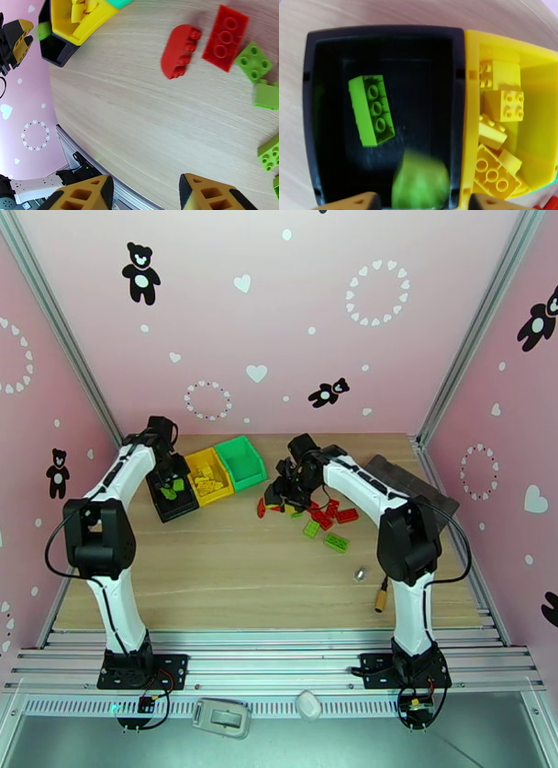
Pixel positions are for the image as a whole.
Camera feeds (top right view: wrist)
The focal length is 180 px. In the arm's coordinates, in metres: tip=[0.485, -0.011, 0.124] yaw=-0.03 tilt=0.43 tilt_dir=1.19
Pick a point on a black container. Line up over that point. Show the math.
Black container: pixel (314, 106)
Where the gripper would land: (408, 147)
Gap right in the image ≈ -0.076 m
Gap up in the image ≈ 0.050 m
Image right, in the arm's axes = (cos(yaw), sin(yaw)) = (cos(-0.03), sin(-0.03)) = (1.000, -0.030)
Image up, in the arm's axes = (-sin(yaw), cos(yaw)) = (0.030, 1.000)
Move = gap right × image right + gap up × image up = -0.076 × (1.000, -0.030) + 0.050 × (0.030, 1.000) = (-0.074, 0.052) m
Target = tip + move = (0.485, -0.011) + (-0.074, 0.052) = (0.411, 0.041) m
Distance to move = √((-0.074)² + 0.052²) = 0.090 m
Lined up to begin with (within 0.02 m)? 0.090 ≥ 0.02, so no
